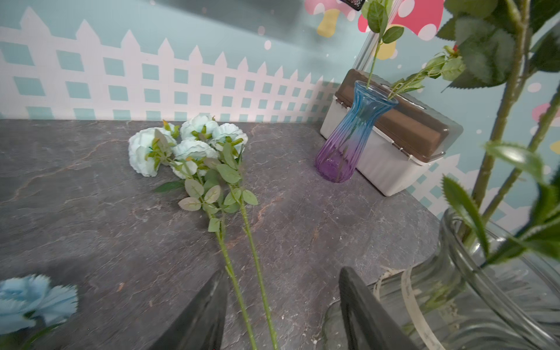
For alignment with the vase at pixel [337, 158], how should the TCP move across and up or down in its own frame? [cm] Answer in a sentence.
The in-plane displacement from the gripper axis to the vase at pixel [337, 158] amounts to 13.5 centimetres right and 10.7 centimetres down.
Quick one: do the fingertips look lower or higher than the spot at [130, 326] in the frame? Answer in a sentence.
In the frame, the fingertips appear higher than the spot at [130, 326].
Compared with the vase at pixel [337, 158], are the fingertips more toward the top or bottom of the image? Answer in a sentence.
The fingertips are closer to the bottom edge than the vase at pixel [337, 158].
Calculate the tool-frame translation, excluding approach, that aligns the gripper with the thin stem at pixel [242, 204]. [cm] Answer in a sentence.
It's 6.5 centimetres left and 10.1 centimetres down in the gripper's frame.
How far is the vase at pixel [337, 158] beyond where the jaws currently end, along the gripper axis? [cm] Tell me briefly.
38.2 centimetres in the pointing direction.
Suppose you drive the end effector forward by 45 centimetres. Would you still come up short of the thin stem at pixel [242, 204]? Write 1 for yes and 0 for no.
0
